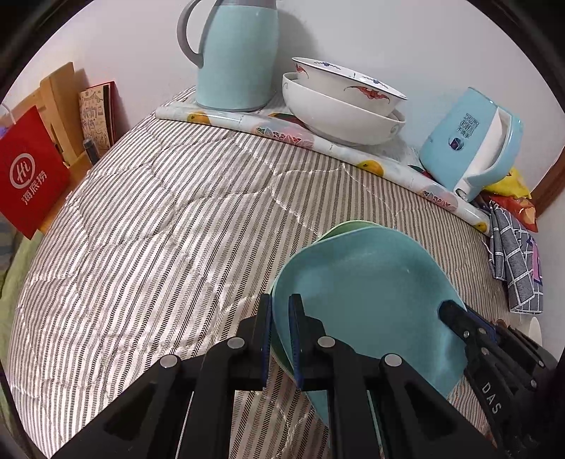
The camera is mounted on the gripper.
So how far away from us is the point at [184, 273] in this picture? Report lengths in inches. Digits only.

6.5

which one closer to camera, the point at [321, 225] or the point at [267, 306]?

point at [267, 306]

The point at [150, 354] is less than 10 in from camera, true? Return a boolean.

true

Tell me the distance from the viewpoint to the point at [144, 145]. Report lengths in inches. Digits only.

9.2

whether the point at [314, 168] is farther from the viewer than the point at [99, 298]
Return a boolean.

true

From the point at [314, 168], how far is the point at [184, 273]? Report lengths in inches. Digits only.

7.5

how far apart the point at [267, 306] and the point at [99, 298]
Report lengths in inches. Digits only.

6.1

